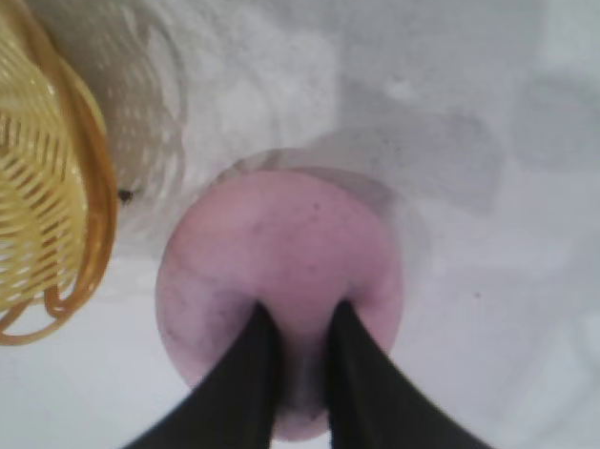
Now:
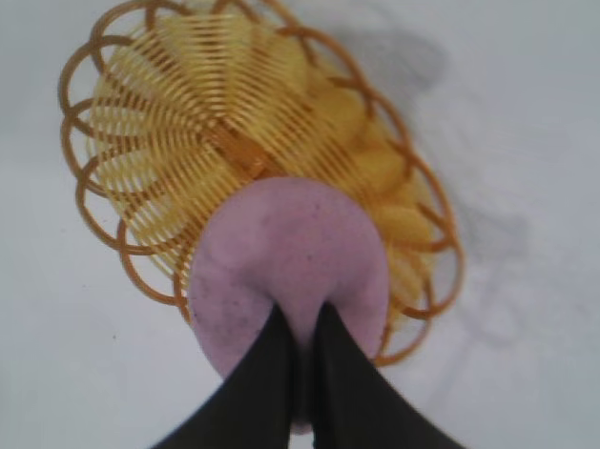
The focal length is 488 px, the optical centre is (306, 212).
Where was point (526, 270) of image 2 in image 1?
[337, 78]
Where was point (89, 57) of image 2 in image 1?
out of view
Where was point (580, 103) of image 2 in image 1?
out of view
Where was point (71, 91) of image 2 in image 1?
out of view
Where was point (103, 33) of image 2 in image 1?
out of view
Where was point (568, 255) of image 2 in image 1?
[401, 25]
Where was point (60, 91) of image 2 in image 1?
out of view
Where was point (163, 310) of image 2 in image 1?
out of view
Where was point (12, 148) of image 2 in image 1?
out of view
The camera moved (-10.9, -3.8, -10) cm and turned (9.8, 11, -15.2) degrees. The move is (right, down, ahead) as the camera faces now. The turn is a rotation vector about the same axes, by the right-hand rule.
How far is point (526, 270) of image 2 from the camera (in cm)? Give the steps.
In image 1: (337, 78)
Lens distortion: small
Corrected for the turn = (337, 78) rotated by (-9.8, -11, 15.2) degrees = (267, 164)
Disparity in x = 267 - 526 = -259 px
Pixels from centre = 267 - 306 = -39 px
Depth = (focal length * move right - pixels from centre * move ahead) / disparity = (488 * (-10.9) - (-39) * (-10)) / (-259) = (-5319.2 - 390) / (-259) = -5709.2 / (-259) = 22.0 cm
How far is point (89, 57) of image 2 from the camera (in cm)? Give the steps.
In image 1: out of view, so can't triangulate
Depth ~ 21.6 cm
